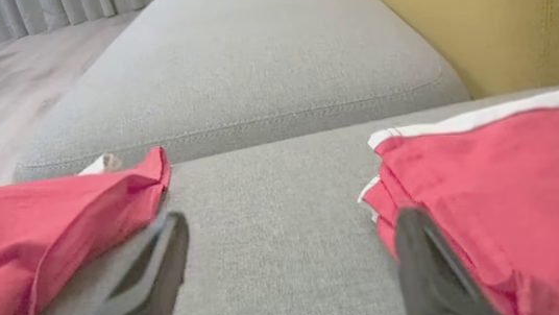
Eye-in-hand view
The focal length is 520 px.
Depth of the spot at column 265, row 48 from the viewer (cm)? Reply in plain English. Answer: The spot at column 265, row 48 appears at a camera distance of 67.9 cm.
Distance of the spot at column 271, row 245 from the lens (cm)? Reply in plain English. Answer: In this image, the depth of the spot at column 271, row 245 is roughly 27.1 cm.
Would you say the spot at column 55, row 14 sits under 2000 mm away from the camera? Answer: Nope
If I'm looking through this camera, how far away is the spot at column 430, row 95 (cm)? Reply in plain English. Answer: The estimated depth of the spot at column 430, row 95 from the camera is 57.2 cm.
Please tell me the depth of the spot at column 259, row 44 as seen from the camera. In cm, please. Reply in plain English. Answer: The range from the camera to the spot at column 259, row 44 is 69.9 cm.
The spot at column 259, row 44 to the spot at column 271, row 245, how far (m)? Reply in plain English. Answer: distance from the spot at column 259, row 44 to the spot at column 271, row 245 is roughly 0.472 m
